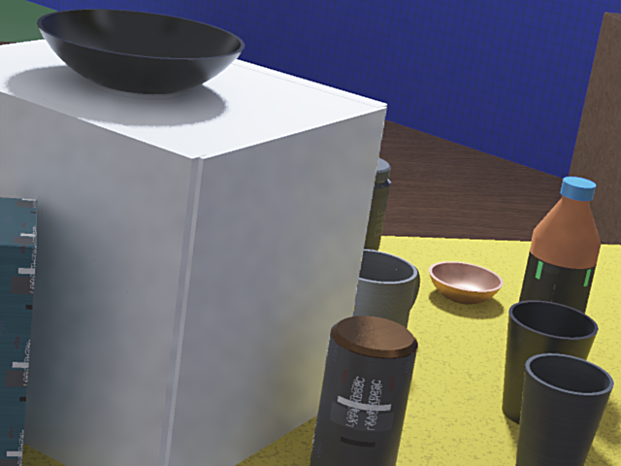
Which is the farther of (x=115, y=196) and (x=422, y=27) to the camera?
(x=422, y=27)

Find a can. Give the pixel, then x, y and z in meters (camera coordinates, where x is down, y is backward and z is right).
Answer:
(364, 393), at (0.117, -0.937, 0.039)

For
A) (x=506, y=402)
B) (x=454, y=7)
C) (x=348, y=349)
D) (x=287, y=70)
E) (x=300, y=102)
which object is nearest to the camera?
(x=348, y=349)

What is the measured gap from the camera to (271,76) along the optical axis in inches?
41.74

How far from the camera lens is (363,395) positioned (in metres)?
0.938

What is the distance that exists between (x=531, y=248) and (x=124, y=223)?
47.7 cm

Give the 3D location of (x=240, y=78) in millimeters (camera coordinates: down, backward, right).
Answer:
(-125, -1039, -57)

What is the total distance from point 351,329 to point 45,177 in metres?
0.249

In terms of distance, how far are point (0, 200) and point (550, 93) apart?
13.202 feet

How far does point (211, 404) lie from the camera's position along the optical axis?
0.929m

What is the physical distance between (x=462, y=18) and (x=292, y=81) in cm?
395.5

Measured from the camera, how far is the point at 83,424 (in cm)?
93.4

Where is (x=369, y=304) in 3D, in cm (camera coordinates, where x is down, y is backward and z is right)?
(6.4, -115.9, 5.3)

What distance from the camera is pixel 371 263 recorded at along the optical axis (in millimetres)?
1228

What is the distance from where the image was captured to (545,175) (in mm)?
4780

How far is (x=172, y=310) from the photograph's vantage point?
86.1 cm

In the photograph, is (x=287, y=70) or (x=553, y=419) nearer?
(x=553, y=419)

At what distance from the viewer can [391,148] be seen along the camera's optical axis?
4834 millimetres
